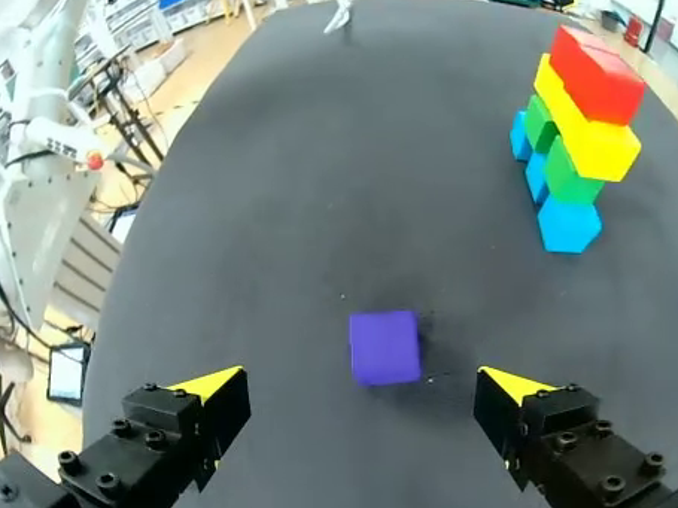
Operator: Scanning the image left to right, which of the purple cube at (385, 338) or the yellow cube at (604, 149) would the arm reach last?
Robot: the yellow cube
Operator: Which direction, left or right, must x grow across the image so that the yellow cube at (604, 149) gets a larger x than the purple cube at (385, 338)?
Robot: right
Operator: Suppose the wrist-camera picture is spun 180 degrees. Of the purple cube at (385, 338) or the yellow cube at (604, 149), which ends up closer to the image's bottom?
Robot: the yellow cube
